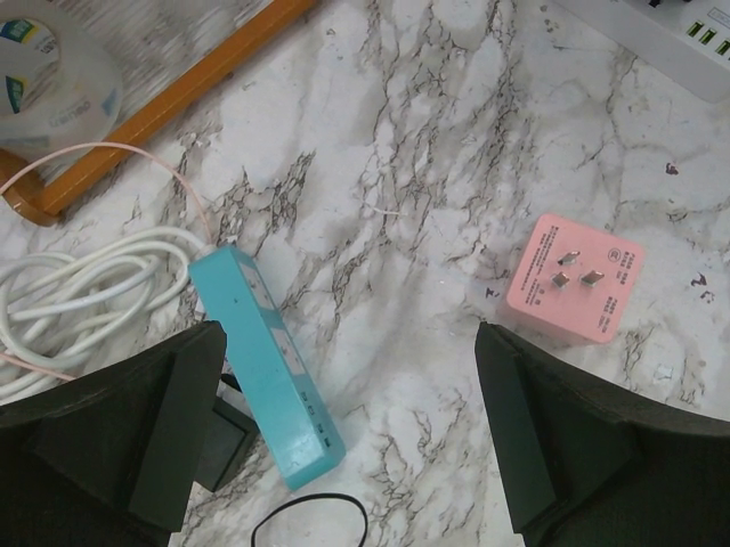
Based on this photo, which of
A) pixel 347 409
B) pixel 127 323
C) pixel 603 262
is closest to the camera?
pixel 603 262

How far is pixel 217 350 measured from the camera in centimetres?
14.1

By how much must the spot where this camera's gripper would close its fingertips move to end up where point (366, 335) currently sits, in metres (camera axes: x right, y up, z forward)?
(0.005, -0.021, 0.168)

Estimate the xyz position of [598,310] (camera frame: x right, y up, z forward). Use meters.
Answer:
(0.125, -0.017, 0.243)

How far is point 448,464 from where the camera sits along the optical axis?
0.297 m

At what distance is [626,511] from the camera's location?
0.215 feet

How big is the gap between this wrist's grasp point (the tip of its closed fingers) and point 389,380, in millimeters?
171

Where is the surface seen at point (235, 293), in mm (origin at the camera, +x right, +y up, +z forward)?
(-85, -9, 284)

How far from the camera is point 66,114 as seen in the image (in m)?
0.320

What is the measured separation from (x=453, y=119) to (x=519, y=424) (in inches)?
10.90

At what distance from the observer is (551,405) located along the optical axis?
9.0cm

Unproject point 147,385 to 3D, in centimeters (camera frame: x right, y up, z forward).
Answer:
(-4.8, -2.3, 9.6)

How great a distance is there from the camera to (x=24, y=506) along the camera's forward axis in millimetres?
64

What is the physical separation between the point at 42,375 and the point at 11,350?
0.033m

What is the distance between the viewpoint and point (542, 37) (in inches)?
13.25

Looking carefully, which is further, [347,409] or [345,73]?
[345,73]

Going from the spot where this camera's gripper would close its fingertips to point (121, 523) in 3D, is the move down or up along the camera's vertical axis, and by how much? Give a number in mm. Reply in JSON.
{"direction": "down", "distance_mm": 29}

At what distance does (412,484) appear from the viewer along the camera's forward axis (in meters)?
0.298

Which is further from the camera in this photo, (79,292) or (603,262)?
(79,292)

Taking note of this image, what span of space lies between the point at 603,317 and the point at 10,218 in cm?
45.4

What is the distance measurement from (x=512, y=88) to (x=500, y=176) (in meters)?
0.070

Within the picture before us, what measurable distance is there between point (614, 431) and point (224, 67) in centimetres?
36.6

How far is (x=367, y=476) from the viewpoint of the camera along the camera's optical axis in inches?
11.90

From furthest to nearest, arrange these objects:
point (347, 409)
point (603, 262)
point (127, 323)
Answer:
point (127, 323), point (347, 409), point (603, 262)

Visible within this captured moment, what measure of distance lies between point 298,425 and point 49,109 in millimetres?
280

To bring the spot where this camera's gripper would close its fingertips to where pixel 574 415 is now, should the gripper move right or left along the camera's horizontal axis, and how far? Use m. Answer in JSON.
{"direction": "right", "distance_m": 0.044}

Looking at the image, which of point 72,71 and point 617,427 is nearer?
point 617,427
